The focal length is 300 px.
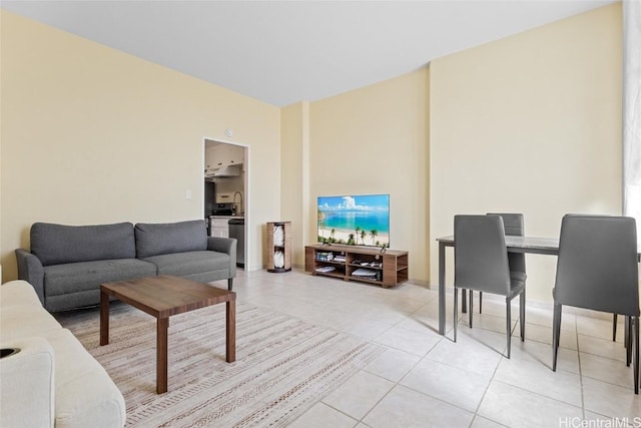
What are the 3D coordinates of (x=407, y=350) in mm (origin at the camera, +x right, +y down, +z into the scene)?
(627, 986, 2176)

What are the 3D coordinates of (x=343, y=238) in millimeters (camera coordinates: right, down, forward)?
(340, 362, 4531)

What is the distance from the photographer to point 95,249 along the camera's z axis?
3105 mm

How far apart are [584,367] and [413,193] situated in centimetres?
255

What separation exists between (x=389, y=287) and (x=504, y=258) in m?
1.90

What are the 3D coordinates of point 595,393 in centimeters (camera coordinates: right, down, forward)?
(152, 99, 166)

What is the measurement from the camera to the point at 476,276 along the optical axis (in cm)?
230

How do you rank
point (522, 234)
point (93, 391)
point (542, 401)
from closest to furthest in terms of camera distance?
point (93, 391) → point (542, 401) → point (522, 234)

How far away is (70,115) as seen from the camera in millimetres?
3197

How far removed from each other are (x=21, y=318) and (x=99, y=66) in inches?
118

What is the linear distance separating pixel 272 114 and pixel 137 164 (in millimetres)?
2492

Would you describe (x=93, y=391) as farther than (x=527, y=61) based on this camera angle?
No

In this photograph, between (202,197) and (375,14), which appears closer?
(375,14)

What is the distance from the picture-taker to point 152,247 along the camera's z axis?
3.55 meters

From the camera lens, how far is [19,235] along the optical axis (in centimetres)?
289

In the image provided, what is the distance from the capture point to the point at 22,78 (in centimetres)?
290

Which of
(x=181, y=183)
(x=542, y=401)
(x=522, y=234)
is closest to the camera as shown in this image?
(x=542, y=401)

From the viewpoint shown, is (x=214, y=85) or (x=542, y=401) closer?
(x=542, y=401)

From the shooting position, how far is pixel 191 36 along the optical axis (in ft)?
10.6

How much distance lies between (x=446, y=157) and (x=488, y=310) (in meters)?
1.79

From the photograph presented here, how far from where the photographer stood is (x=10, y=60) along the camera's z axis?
9.32ft

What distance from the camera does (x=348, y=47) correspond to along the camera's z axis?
3447mm

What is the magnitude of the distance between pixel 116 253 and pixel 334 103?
3686mm
